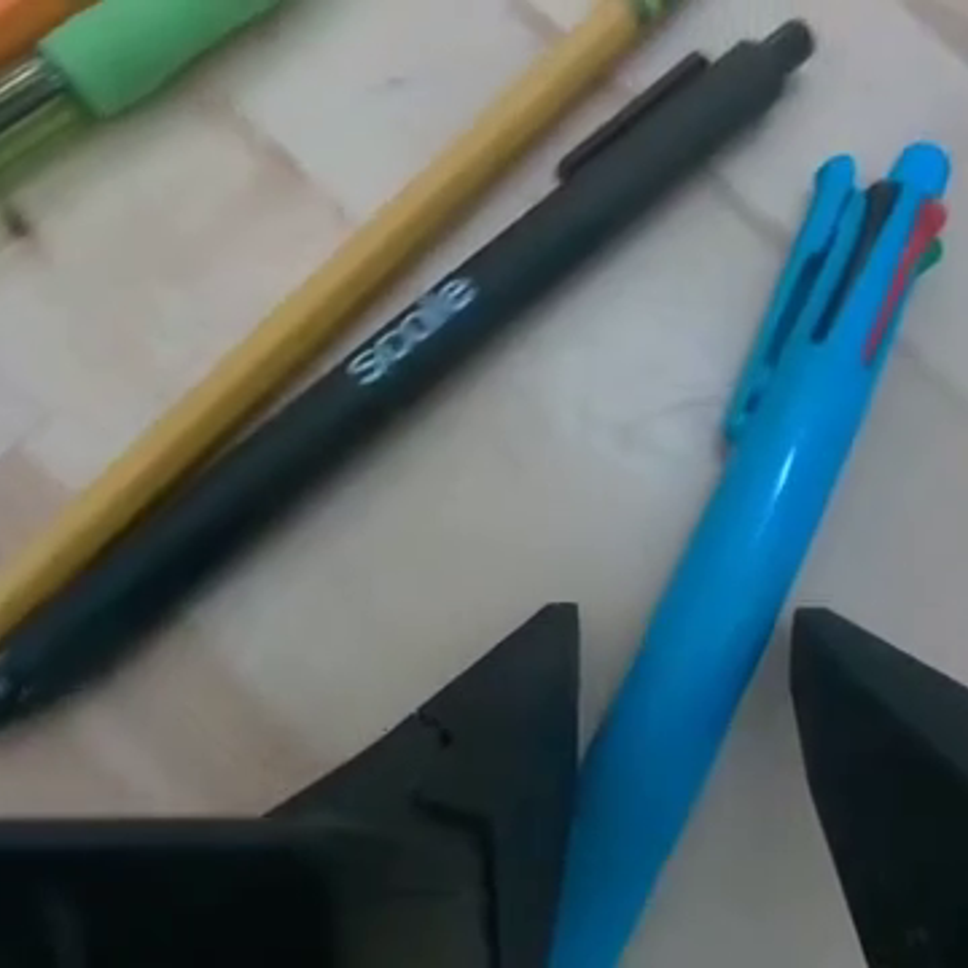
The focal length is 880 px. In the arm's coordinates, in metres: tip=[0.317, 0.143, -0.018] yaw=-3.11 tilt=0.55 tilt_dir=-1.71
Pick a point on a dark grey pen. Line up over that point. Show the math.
Dark grey pen: pixel (361, 364)
Going straight down, the gripper lands at: (691, 639)
Error right in the image: about -0.041 m
Error up in the image: about 0.032 m
Image right, in the arm's axes = (cos(yaw), sin(yaw)) = (cos(-3.11), sin(-3.11)) = (-1.000, -0.032)
Image up, in the arm's axes = (-sin(yaw), cos(yaw)) = (0.032, -1.000)
Move = error right * image right + error up * image up = -0.041 * (-1.000, -0.032) + 0.032 * (0.032, -1.000) = (0.042, -0.031) m
Target = tip + move = (0.317, 0.143) + (0.042, -0.031) = (0.359, 0.112) m
Length of the move = sqrt(0.042^2 + (-0.031)^2) = 0.052 m
Lined up already (within 0.02 m)? 0.052 >= 0.02, so no
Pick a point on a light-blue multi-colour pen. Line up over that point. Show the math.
Light-blue multi-colour pen: pixel (751, 582)
Going straight down, the gripper lands at: (691, 639)
Error right in the image: about 0.005 m
Error up in the image: about 0.006 m
Image right, in the arm's axes = (cos(yaw), sin(yaw)) = (cos(-3.11), sin(-3.11)) = (-1.000, -0.032)
Image up, in the arm's axes = (-sin(yaw), cos(yaw)) = (0.032, -1.000)
Move = error right * image right + error up * image up = 0.005 * (-1.000, -0.032) + 0.006 * (0.032, -1.000) = (-0.005, -0.006) m
Target = tip + move = (0.317, 0.143) + (-0.005, -0.006) = (0.312, 0.137) m
Length of the move = sqrt((-0.005)^2 + (-0.006)^2) = 0.008 m
Lined up already (within 0.02 m)? 0.008 < 0.02, so yes
